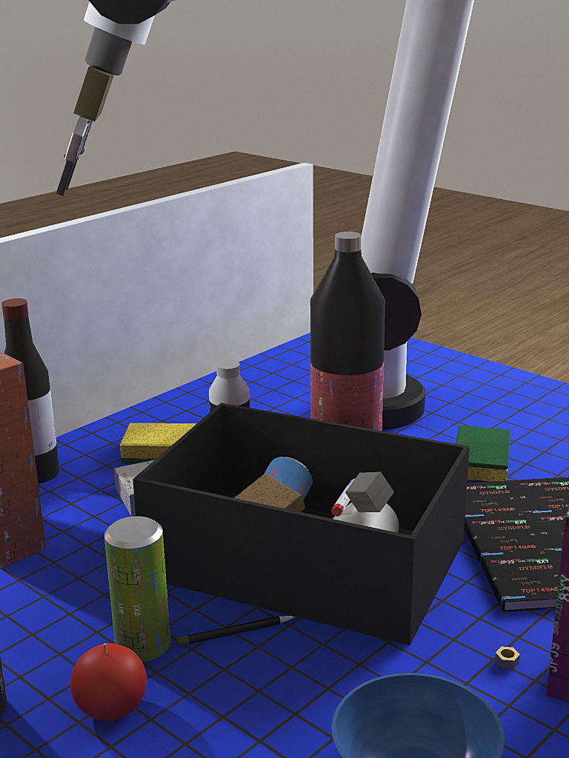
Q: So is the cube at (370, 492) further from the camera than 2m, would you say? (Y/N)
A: N.
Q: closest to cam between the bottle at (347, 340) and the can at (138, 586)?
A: can
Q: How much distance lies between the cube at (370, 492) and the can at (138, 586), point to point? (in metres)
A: 0.251
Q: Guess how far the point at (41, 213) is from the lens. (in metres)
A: 5.727
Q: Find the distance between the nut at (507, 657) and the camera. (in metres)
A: 0.989
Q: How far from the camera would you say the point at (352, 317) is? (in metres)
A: 1.191
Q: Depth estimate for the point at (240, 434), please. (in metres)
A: 1.238
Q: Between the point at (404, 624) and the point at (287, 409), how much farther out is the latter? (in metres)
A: 0.498
